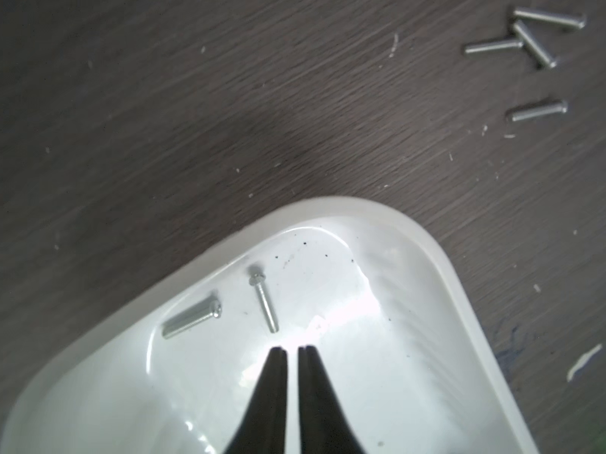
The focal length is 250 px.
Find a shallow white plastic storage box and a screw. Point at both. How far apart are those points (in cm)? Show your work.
Shallow white plastic storage box: pixel (366, 294), depth ≈ 15.1 cm
Screw: pixel (257, 278), depth ≈ 14.2 cm
Difference across the image ≈ 6.5 cm
Depth difference = 15.1 - 14.2 = 0.9 cm
Total distance = sqrt(difference across the image^2 + depth difference^2) = sqrt(6.5^2 + 0.9^2) = 6.6 cm
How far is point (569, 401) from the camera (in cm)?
18.5
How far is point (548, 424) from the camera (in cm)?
18.5
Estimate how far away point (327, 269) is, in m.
0.147
